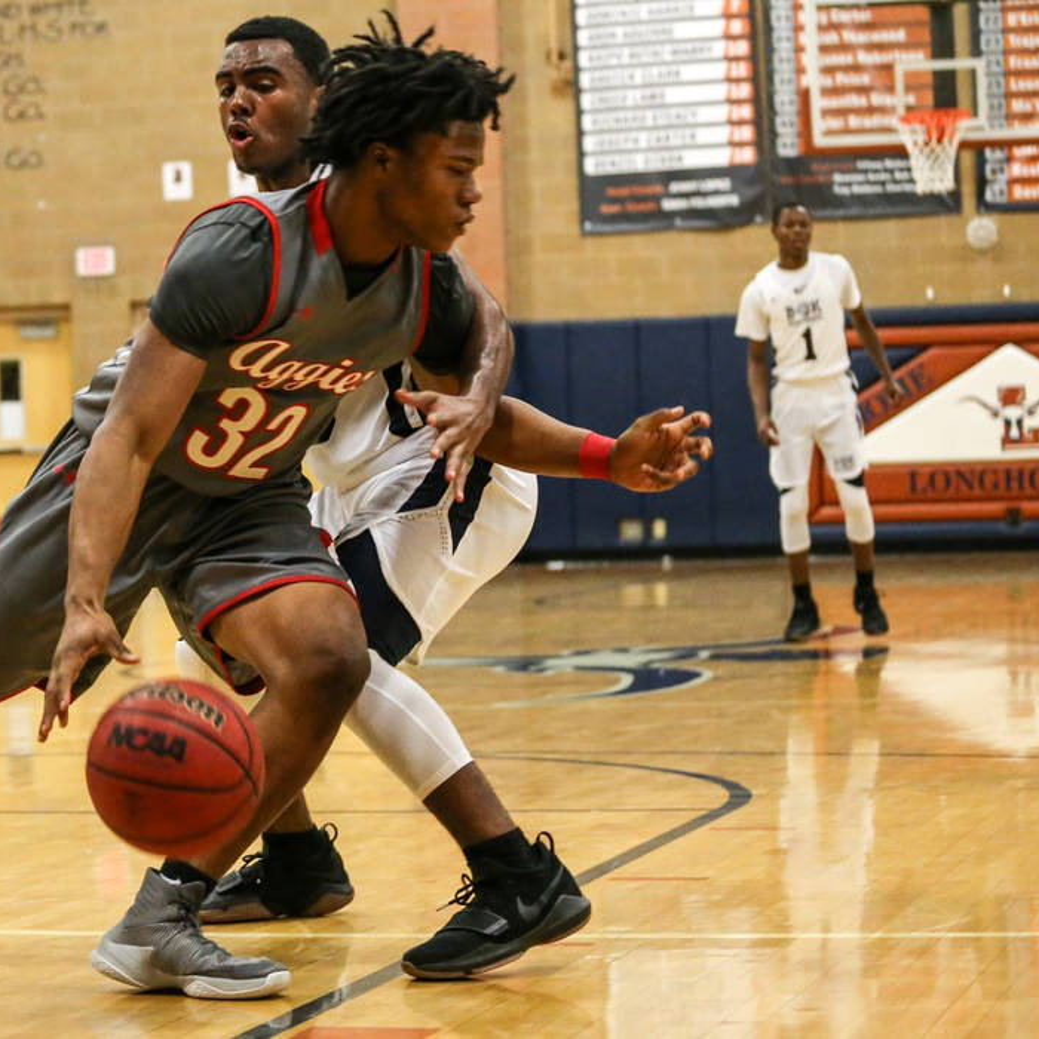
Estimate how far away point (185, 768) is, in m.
2.926
